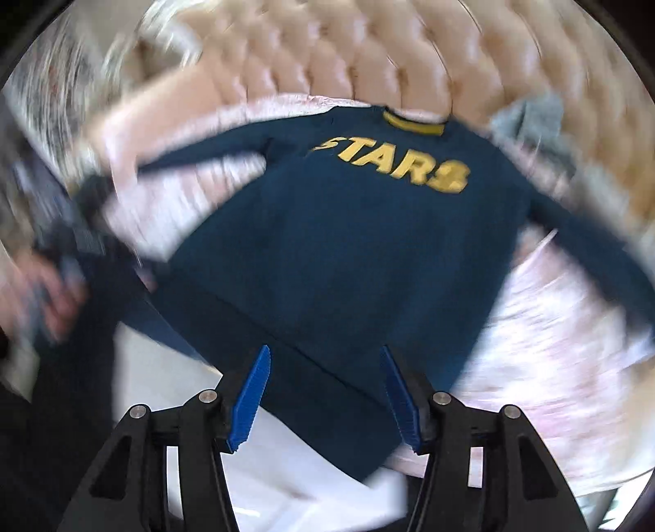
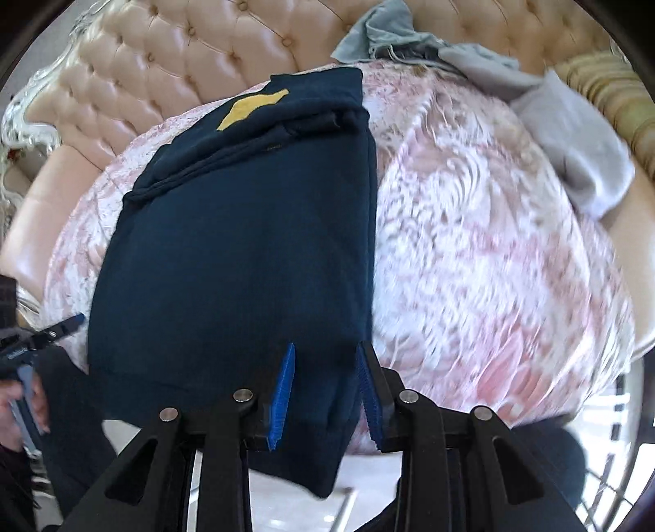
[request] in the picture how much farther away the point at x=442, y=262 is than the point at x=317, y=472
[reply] 1.8 inches
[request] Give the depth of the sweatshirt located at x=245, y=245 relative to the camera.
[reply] 6.5 inches
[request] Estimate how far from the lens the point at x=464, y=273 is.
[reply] 5.7 inches
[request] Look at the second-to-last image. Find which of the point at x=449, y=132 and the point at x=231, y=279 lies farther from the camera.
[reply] the point at x=449, y=132
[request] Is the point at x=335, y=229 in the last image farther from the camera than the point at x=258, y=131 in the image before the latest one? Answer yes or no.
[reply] no
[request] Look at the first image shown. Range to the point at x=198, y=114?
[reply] 26.0 inches
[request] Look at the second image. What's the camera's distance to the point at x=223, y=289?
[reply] 6.2 inches
